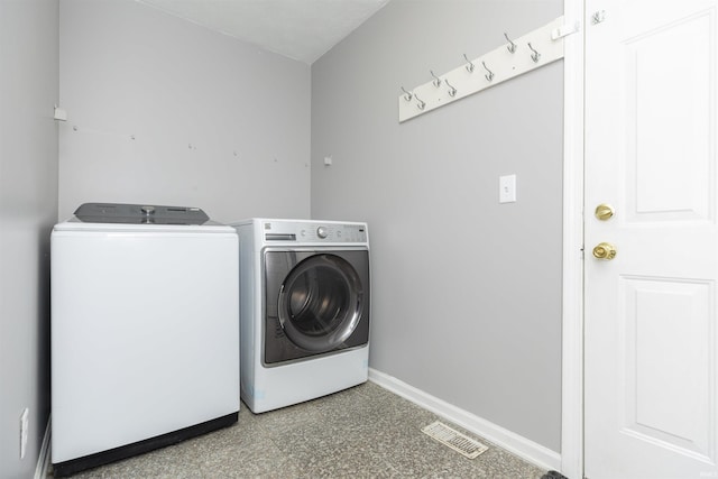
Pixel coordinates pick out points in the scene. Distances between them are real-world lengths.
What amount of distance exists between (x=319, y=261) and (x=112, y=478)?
1225 millimetres

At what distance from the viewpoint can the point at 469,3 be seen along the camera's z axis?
67.7 inches

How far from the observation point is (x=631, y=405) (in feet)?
4.08

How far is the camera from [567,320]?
1.37 metres

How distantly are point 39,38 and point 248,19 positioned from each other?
126cm

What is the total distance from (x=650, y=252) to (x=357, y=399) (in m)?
1.54

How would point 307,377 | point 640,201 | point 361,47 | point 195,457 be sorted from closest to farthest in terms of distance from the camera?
point 640,201 < point 195,457 < point 307,377 < point 361,47

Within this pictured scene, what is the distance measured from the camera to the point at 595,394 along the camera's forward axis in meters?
1.32

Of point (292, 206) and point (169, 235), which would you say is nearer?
point (169, 235)

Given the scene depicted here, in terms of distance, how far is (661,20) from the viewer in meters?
1.18

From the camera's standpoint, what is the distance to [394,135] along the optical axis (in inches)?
84.8

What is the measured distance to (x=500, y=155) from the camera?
5.26 feet

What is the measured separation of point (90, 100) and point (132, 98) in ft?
0.71

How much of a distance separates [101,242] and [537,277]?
5.72 ft

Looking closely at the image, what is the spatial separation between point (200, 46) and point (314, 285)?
70.8 inches

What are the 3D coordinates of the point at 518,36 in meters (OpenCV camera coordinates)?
(0.68, -0.87, 1.53)

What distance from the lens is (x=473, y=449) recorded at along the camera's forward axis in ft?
5.08

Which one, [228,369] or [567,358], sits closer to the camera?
[567,358]

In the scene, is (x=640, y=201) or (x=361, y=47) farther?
(x=361, y=47)

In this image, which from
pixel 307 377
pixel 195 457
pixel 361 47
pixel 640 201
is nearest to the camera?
pixel 640 201

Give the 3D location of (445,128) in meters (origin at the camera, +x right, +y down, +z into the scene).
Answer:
(0.45, -0.57, 1.85)

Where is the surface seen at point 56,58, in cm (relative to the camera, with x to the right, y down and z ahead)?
(-156, -93, 186)

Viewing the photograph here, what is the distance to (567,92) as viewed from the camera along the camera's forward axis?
1368 mm
